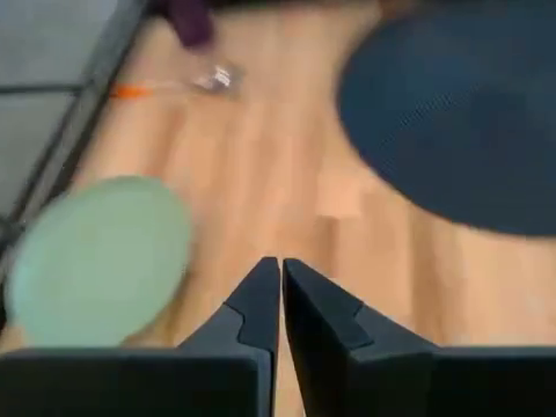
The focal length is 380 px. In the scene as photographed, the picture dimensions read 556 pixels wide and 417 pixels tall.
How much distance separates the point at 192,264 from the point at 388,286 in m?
0.192

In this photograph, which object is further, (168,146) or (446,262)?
(168,146)

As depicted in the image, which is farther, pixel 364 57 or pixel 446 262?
pixel 364 57

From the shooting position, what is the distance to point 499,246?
1.131ft

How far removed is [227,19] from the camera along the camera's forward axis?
1.958 feet

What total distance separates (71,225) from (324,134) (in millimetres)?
320

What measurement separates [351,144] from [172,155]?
219 millimetres

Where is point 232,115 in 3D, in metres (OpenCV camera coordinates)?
(-0.060, -0.120, 0.483)

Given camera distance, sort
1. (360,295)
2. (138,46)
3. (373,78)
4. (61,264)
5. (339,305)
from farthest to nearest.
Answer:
(138,46) → (373,78) → (61,264) → (360,295) → (339,305)

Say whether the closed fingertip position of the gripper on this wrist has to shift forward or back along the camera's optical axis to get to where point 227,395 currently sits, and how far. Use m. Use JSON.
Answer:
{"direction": "back", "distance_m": 0.075}

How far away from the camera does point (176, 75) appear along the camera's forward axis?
0.546 meters

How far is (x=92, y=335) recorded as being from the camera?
360 millimetres

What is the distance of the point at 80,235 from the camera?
42.5 cm

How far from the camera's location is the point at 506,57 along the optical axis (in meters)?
0.455

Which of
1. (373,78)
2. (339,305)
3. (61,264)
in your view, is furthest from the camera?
(373,78)

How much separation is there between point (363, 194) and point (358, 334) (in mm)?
340

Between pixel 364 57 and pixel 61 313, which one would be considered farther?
pixel 364 57

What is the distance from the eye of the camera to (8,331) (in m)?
0.377

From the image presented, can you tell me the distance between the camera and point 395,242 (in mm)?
361

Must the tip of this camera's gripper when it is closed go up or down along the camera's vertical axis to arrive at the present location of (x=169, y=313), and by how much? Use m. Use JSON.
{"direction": "down", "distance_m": 0.083}

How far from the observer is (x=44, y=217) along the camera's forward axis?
422 mm

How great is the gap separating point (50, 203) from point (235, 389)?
1.682ft

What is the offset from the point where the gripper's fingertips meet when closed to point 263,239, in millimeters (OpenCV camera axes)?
(-18, 11, 275)

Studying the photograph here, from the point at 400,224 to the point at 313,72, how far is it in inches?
9.58

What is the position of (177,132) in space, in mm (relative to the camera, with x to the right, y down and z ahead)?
(-132, -99, 484)

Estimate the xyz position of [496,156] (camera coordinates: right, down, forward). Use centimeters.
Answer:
(21.7, -5.1, 38.9)

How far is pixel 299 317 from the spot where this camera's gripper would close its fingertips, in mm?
24
